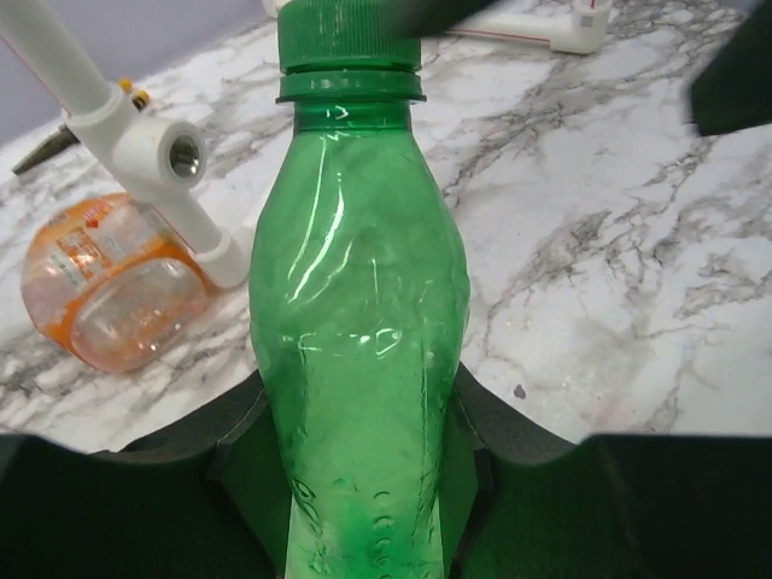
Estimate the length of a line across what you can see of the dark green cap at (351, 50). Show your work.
Physical size ≈ 2.8 cm
Edge pixels: (279, 50), (420, 50)
Size in the image = 420 − 279 = 141 px
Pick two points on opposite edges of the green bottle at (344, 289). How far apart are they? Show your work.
Physical size ≈ 4.9 cm
Edge pixels: (250, 289), (468, 289)
Size in the image = 468 − 250 = 218 px
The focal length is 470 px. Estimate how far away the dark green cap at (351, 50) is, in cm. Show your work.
Distance = focal length × physical size ÷ size in the image = 470 × 2.8 ÷ 141 = 9.3 cm
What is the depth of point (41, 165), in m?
0.52
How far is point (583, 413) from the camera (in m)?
0.30
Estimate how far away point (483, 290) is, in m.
0.35
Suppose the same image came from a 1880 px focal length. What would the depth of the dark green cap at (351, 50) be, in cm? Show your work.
Distance = focal length × physical size ÷ size in the image = 1880 × 2.8 ÷ 141 = 37.3 cm
